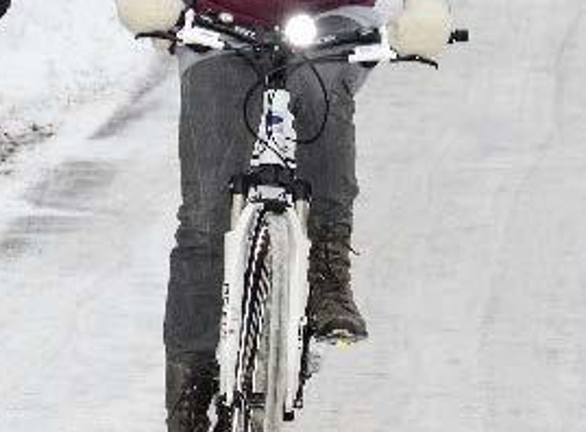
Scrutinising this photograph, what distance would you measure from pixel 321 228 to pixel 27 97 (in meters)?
13.7

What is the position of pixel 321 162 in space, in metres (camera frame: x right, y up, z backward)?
(0.06, 0.12, -12.11)

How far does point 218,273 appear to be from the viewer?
12076 millimetres

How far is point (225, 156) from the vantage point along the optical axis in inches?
467

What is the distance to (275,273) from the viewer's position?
11282 millimetres

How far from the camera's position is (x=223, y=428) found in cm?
1176

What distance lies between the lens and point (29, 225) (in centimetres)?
2050

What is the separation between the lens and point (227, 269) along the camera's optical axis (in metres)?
11.4

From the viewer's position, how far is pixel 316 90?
39.3ft

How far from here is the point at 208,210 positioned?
12.0 m

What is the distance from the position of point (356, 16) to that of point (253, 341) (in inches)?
34.2

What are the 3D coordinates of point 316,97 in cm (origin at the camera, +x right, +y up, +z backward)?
(5, 26, -1196)

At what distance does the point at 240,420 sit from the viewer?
451 inches

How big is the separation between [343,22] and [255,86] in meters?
0.36

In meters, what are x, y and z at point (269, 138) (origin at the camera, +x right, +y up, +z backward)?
(-0.05, 0.16, -11.53)

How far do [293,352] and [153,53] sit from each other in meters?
17.3
